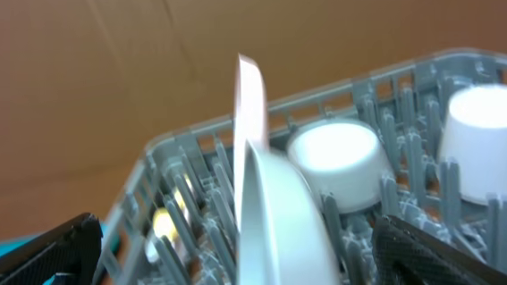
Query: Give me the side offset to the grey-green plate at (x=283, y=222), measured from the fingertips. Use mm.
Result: Right: 15 mm
